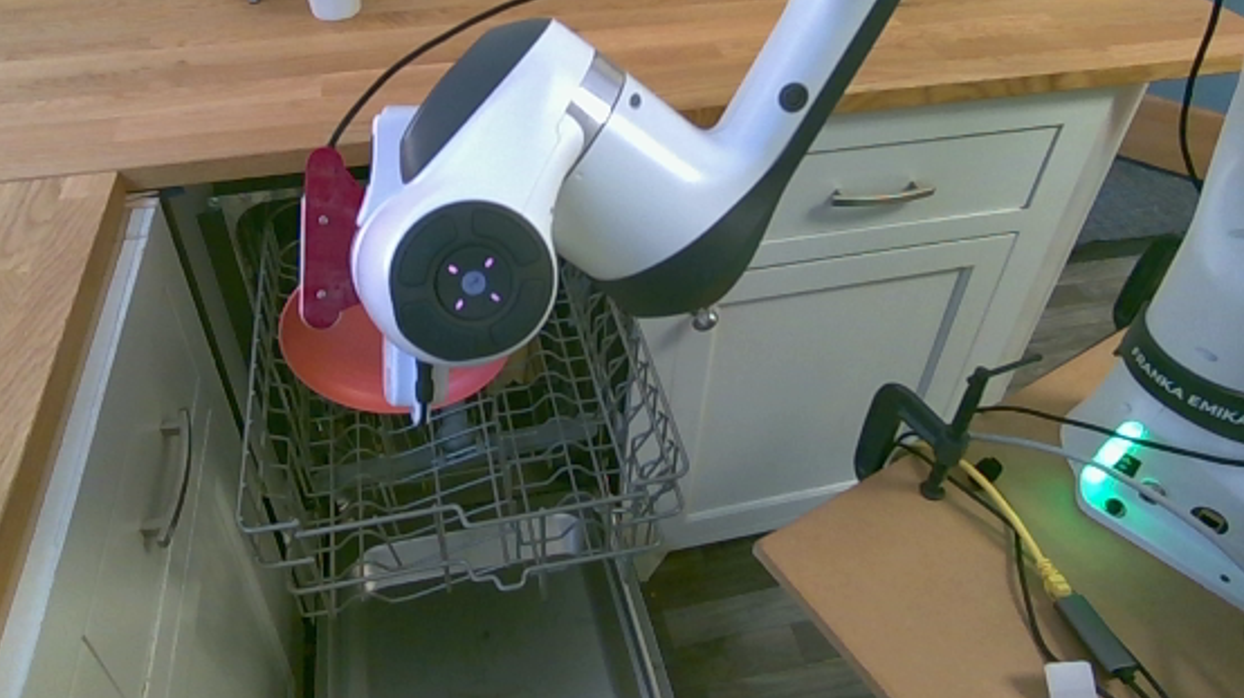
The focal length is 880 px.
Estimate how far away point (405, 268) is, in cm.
37.0
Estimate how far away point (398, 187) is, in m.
0.503
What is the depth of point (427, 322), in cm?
37.5
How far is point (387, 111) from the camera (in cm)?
54.6
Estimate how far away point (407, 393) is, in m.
0.540
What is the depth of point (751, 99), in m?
0.447
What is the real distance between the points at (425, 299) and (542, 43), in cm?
13.6
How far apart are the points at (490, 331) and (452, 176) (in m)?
0.069
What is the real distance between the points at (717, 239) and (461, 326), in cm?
14.0
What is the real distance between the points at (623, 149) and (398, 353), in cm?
20.6
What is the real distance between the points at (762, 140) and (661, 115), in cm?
5.1
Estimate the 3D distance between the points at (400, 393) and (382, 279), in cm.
17.4
